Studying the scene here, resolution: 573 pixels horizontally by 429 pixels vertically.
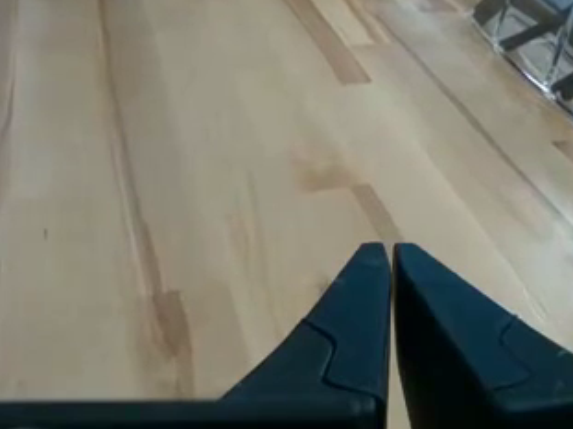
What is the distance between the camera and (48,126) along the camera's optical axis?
13.14 inches

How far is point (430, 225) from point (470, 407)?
24.0 cm

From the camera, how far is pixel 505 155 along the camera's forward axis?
0.35m

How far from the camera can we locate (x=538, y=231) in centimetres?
30.2

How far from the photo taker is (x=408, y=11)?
48.2 centimetres

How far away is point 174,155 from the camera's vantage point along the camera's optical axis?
0.32m

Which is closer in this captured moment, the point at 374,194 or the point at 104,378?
the point at 104,378

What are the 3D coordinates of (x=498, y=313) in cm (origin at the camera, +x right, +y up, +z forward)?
(2.7, -1.3, 7.6)

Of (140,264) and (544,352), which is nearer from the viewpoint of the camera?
(544,352)

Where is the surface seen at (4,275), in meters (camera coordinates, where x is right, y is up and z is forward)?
(-0.115, -0.024, 0.259)

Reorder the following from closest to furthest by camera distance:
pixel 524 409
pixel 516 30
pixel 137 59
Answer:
pixel 524 409
pixel 137 59
pixel 516 30

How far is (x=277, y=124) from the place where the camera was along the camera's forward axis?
35.2cm

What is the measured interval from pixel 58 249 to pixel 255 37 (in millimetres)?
223

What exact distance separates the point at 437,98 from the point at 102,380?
26.9 centimetres

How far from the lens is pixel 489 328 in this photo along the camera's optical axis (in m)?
0.07

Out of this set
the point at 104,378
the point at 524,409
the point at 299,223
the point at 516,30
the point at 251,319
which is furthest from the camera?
the point at 516,30

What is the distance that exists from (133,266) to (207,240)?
3.4 centimetres

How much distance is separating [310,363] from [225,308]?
0.19m

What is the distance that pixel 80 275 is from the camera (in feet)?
0.86

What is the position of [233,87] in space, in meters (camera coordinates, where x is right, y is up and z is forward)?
(-0.033, 0.080, 0.377)

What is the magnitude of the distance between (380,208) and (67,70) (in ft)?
0.70

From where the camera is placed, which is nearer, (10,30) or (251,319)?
(251,319)

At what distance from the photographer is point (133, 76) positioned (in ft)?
1.23
